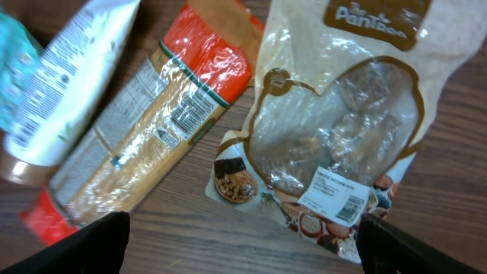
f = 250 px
**Question:** If I'm looking through this camera, how far away is the teal packet?
[A] 3.2cm [B] 12.2cm [C] 6.3cm [D] 23.7cm
**Answer:** D

**Question:** Please give the horizontal and the vertical move that line up the jaws with the teal packet.
[A] right by 21.4cm, up by 4.9cm [B] right by 21.4cm, down by 4.9cm [C] left by 21.4cm, down by 4.9cm [D] left by 21.4cm, up by 4.9cm
**Answer:** D

